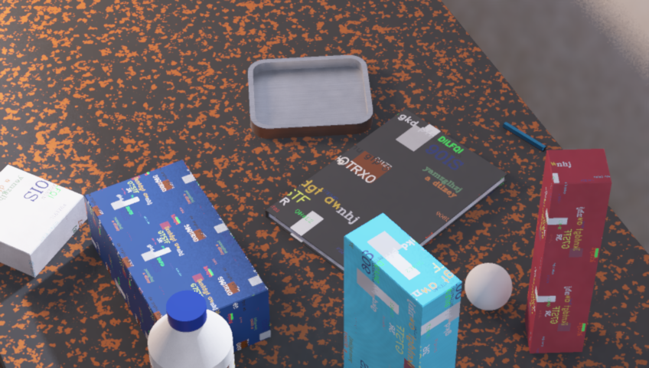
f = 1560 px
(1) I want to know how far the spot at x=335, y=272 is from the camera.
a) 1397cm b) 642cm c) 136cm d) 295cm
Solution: c
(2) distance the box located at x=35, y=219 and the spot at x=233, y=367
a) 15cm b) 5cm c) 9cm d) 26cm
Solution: d
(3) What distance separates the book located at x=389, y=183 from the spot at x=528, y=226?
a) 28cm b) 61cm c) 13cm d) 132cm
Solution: c
